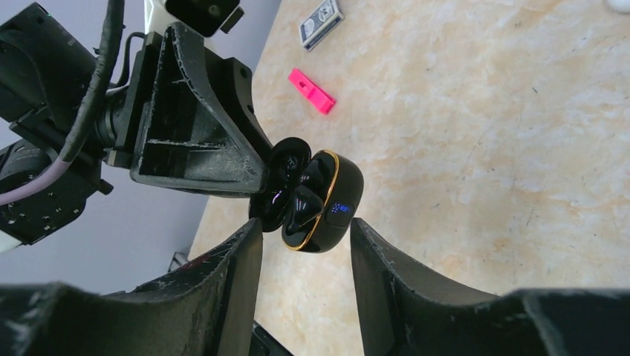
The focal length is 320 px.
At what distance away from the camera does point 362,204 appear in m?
0.410

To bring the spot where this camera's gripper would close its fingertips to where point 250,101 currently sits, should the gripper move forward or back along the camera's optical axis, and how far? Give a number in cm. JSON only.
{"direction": "forward", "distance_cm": 8.4}

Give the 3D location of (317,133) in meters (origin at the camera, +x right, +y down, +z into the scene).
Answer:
(0.004, -0.075, 0.516)

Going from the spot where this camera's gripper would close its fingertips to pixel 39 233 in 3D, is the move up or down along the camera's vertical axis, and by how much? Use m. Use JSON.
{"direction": "down", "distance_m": 0.023}

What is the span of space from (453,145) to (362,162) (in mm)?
122

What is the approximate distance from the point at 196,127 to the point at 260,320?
1.240 ft

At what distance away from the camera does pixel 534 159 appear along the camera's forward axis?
0.288 meters

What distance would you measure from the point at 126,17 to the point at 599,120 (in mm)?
741

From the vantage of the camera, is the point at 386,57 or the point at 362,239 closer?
the point at 362,239

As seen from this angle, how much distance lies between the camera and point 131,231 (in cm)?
68.0

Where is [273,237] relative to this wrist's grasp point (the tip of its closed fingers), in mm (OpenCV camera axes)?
(-62, 72, 367)

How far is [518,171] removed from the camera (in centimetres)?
29.4

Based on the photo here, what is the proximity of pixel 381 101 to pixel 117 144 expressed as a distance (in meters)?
0.337

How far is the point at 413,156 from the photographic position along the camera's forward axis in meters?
0.378

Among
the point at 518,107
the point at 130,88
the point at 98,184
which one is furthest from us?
the point at 518,107

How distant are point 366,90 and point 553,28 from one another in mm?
223

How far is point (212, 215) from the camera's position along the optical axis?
2.230 ft

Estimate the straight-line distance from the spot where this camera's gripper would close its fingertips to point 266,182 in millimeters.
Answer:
31

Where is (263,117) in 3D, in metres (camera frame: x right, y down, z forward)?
(-0.105, -0.128, 0.654)

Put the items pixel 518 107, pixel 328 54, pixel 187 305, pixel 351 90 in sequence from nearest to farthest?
1. pixel 187 305
2. pixel 518 107
3. pixel 351 90
4. pixel 328 54

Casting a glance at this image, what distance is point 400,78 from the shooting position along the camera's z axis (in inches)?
16.91

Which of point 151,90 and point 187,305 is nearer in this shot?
point 187,305

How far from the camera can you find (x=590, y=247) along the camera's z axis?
0.798 ft

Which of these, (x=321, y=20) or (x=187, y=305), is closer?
(x=187, y=305)

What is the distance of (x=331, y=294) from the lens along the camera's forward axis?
15.78 inches

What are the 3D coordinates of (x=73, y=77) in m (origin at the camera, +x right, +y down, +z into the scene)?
(-0.168, -0.072, 0.221)

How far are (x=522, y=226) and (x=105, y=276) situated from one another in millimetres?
742
